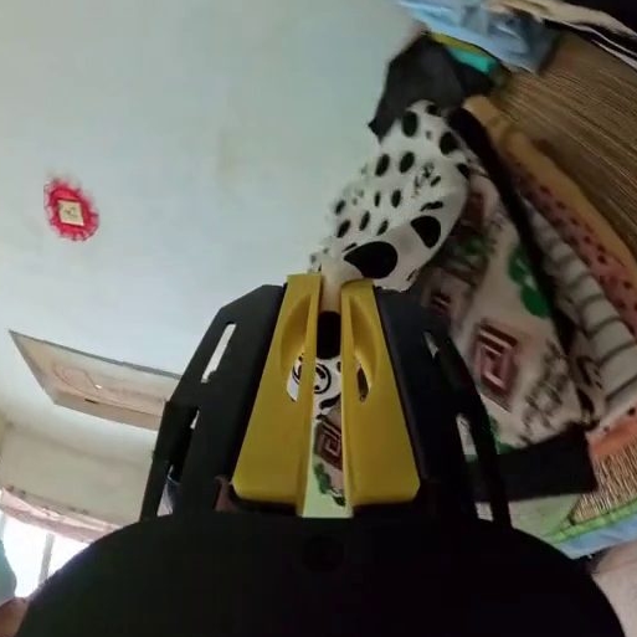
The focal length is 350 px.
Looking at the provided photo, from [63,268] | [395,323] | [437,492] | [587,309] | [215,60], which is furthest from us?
[63,268]

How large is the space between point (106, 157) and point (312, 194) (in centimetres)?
78.5

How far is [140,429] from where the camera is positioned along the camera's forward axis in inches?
108.21

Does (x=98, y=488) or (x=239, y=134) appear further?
(x=98, y=488)

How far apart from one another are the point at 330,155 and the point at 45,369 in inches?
101.35

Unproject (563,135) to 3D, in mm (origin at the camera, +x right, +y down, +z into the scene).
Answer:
(367, -265, 401)

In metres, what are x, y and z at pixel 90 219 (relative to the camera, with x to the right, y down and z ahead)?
(-0.952, -0.390, 1.241)

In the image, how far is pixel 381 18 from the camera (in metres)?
0.783

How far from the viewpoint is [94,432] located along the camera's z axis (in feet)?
9.672

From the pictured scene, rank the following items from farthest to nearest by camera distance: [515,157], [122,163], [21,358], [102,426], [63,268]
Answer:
1. [102,426]
2. [21,358]
3. [63,268]
4. [122,163]
5. [515,157]

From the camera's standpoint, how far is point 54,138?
3.201 feet

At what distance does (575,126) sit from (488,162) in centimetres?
24.8

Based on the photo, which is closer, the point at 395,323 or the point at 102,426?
the point at 395,323

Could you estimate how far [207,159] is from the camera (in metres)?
1.103

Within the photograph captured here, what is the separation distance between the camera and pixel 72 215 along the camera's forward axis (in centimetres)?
121.8

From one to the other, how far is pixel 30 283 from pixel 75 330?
0.383 m

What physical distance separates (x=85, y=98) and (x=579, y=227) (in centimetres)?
139.1

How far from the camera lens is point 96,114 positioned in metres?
0.941

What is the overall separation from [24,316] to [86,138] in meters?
1.307

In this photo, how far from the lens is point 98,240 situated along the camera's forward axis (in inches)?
51.91

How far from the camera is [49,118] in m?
0.918

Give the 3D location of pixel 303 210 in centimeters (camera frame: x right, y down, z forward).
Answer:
(-5.8, -40.1, 127.0)

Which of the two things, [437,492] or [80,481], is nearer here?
[437,492]
